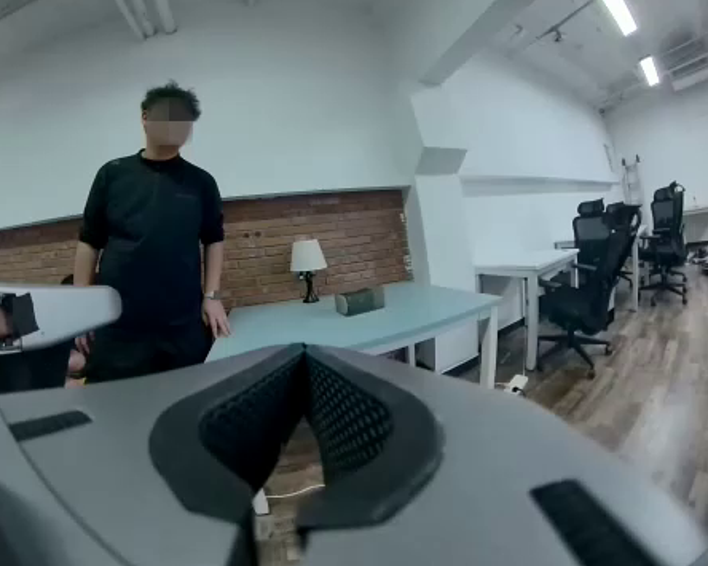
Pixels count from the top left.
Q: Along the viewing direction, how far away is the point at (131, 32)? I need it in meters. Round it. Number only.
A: 0.66
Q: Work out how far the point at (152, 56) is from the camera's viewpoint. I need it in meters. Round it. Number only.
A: 0.80
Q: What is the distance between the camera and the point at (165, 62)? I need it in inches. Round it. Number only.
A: 33
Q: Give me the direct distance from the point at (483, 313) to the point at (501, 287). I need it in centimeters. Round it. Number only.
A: 149
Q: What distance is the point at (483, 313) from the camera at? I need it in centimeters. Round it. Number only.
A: 103
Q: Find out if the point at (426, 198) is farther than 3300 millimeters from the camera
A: No
